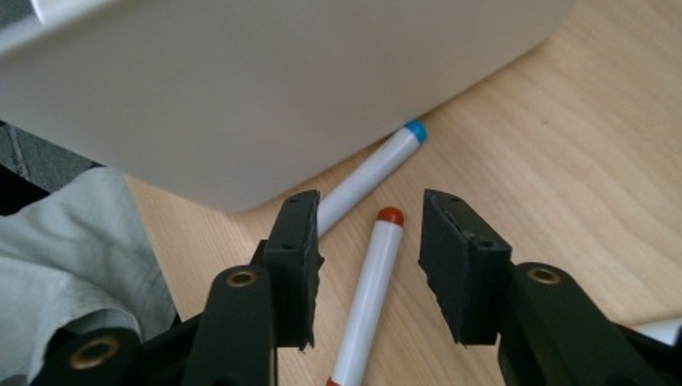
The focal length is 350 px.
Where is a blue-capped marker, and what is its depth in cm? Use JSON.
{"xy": [401, 145], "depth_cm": 19.2}
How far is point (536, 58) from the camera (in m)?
0.210
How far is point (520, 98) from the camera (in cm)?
20.4
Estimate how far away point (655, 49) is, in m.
0.202
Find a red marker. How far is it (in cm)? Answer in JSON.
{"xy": [386, 234], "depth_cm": 18.2}
